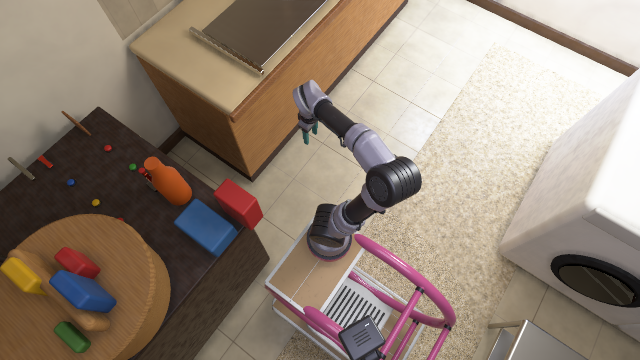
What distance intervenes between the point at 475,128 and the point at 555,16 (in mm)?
1260

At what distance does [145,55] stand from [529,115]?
2.746m

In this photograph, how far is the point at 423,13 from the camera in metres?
3.369

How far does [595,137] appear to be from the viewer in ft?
6.660

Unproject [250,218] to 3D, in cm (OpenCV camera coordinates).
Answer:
(-28.4, 15.7, 151.9)

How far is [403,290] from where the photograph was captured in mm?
2378

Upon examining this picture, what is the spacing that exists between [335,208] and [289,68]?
4.095ft

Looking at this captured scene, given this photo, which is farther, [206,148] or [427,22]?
[427,22]

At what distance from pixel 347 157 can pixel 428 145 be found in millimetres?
622

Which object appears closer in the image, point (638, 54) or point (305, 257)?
point (305, 257)

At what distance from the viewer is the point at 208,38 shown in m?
1.951

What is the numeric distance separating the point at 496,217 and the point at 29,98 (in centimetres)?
278.7

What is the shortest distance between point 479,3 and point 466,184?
1829mm

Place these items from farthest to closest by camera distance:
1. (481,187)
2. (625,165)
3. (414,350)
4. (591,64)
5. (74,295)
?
1. (591,64)
2. (481,187)
3. (414,350)
4. (625,165)
5. (74,295)

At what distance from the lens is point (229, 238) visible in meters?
1.561

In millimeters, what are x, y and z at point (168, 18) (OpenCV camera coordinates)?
(-841, -897, 2065)

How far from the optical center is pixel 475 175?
2710 mm

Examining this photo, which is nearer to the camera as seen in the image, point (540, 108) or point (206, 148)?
point (206, 148)

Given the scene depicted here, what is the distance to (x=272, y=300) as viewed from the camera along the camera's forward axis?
2357mm

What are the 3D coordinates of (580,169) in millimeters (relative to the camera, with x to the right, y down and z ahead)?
(1365, -55, 1948)

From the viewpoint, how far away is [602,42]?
3045mm

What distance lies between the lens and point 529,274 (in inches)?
96.01

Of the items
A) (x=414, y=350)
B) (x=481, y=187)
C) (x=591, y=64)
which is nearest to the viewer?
(x=414, y=350)
